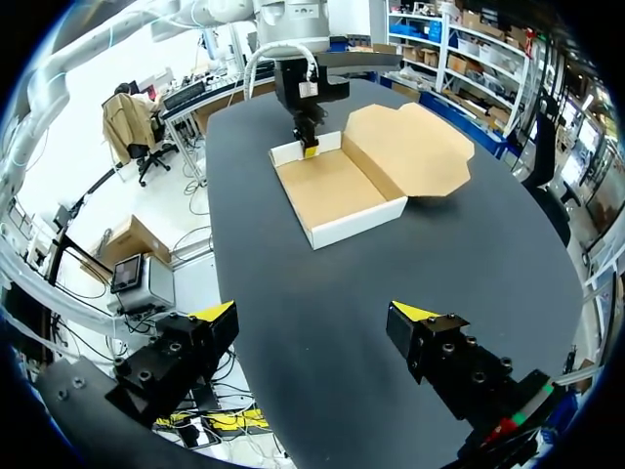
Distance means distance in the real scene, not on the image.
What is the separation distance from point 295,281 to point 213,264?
96.8 centimetres

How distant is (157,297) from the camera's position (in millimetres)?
759

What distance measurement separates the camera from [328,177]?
1.123 feet

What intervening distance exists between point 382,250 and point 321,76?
0.26m

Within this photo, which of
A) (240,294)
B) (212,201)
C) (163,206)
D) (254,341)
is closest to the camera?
(254,341)

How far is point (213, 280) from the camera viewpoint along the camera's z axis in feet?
3.21

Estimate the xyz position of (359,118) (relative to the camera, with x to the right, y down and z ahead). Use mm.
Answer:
(90, -231, 356)

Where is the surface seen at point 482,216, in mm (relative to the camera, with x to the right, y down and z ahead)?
(299, -33, 274)

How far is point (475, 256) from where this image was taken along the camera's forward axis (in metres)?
0.24

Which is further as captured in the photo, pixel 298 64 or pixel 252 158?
pixel 252 158

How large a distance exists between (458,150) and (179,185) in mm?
2043

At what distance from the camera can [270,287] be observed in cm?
24.2

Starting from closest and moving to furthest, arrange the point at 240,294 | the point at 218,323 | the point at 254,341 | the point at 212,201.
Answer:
the point at 218,323, the point at 254,341, the point at 240,294, the point at 212,201

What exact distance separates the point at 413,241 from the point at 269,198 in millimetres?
230

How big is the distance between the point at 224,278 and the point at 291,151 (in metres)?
0.25

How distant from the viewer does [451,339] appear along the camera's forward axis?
0.199ft

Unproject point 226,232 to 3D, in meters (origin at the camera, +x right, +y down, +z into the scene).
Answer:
(-0.135, -0.004, 0.295)

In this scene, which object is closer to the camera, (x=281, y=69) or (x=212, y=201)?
(x=281, y=69)

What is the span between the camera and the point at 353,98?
568 millimetres

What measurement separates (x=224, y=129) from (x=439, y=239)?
23.73 inches

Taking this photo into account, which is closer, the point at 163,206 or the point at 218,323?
the point at 218,323

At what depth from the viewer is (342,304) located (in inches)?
8.84

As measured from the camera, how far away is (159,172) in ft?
5.95
